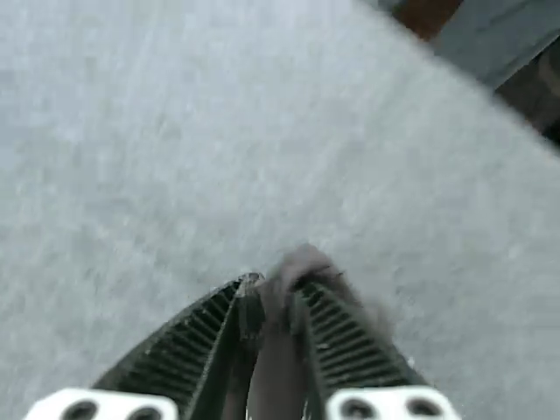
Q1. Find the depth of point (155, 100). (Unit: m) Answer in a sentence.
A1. Point (155, 100) sits 0.288 m from the camera.

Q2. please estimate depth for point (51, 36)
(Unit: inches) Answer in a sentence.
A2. The estimated depth of point (51, 36) from the camera is 11.1 in.

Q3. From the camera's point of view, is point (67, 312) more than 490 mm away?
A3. No.

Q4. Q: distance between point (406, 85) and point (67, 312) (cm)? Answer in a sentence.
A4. The 3D distance between point (406, 85) and point (67, 312) comes to 30.2 cm.

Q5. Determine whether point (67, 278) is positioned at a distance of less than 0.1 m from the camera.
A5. No.

